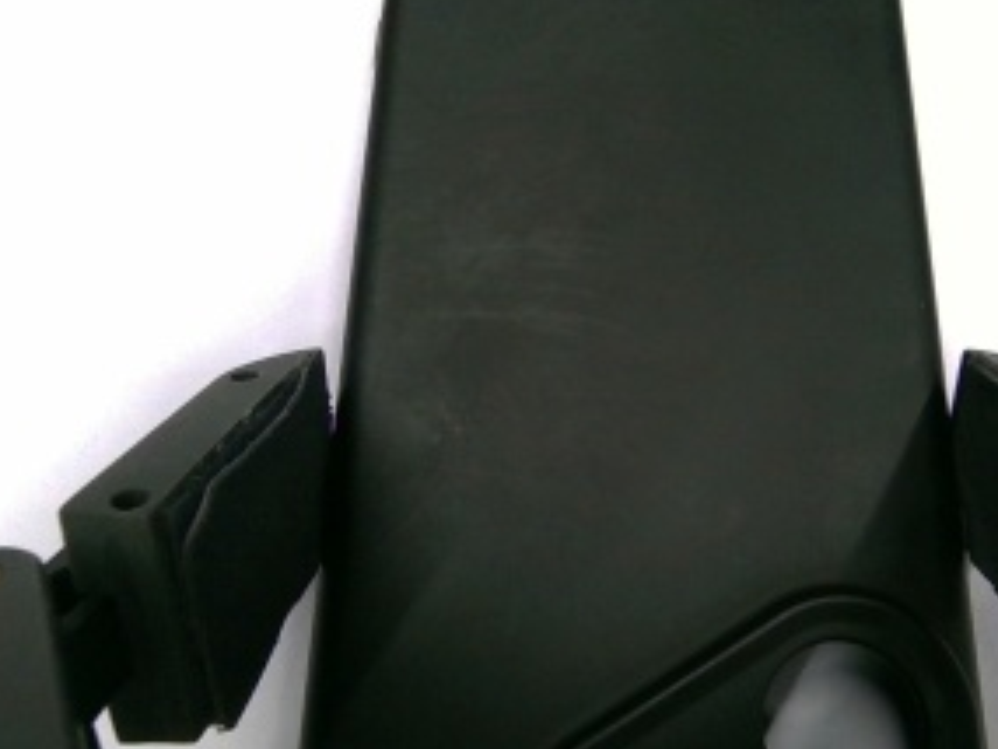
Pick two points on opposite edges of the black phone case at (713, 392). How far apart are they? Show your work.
True size ≈ 7.1 cm
Edges: (344, 392), (943, 392)
Size in the image = 943 − 344 = 599 px
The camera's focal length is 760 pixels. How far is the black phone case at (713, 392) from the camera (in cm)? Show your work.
Distance from the camera = focal length × true size ÷ size in the image = 760 × 7.1 ÷ 599 = 9.0 cm
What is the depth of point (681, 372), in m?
0.089
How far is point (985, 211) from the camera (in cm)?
11.6
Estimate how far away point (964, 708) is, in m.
0.081
